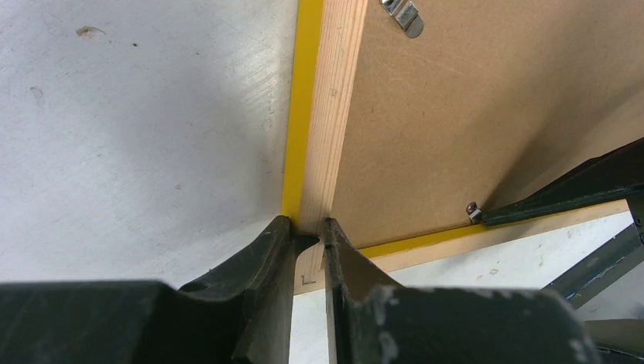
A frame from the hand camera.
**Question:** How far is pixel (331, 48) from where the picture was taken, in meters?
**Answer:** 0.110 meters

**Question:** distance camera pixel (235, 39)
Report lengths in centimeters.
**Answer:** 11.1 centimeters

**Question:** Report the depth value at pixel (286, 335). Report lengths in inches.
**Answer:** 4.3 inches

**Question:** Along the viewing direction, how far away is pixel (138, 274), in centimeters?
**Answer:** 14.3 centimeters

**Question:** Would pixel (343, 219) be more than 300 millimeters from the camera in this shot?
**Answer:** no

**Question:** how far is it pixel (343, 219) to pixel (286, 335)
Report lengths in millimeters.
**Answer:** 68 millimeters

